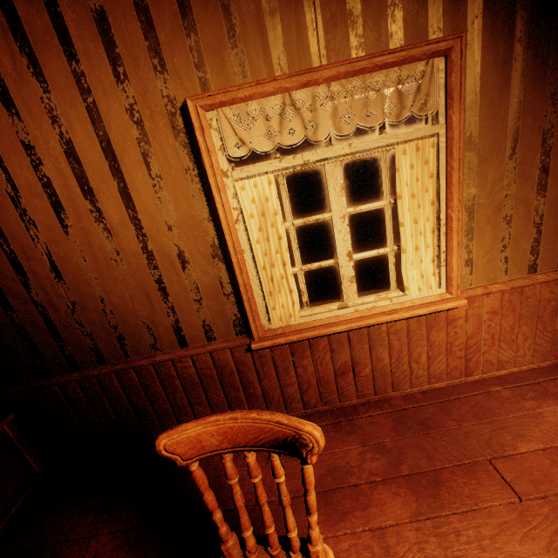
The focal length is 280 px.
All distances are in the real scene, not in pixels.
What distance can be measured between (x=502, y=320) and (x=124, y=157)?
2.95 m

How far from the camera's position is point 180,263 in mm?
1956

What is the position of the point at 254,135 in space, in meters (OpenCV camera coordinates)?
(-0.15, -0.84, 1.64)

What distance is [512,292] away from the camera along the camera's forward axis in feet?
6.94

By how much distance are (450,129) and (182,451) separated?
2.16 meters

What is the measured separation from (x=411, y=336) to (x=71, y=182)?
262cm

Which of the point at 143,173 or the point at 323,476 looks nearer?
the point at 143,173

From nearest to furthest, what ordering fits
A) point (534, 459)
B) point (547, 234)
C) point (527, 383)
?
point (534, 459) → point (547, 234) → point (527, 383)

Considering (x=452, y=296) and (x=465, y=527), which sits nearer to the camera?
(x=465, y=527)

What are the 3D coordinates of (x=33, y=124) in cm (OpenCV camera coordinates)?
(-143, -90, 163)

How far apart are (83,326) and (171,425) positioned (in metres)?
1.10

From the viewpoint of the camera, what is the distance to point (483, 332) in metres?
2.23

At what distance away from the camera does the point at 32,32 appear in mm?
1486

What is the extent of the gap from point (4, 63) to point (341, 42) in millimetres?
1854

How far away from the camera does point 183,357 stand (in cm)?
217

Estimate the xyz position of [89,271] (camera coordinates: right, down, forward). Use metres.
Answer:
(-1.32, -0.05, 1.94)

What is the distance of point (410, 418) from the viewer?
7.14 ft

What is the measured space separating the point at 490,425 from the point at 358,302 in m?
1.27

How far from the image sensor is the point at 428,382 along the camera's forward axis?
2.37 metres

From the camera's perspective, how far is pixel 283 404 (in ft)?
7.81

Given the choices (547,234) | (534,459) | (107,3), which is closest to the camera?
(107,3)

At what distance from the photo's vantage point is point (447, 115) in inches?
65.3
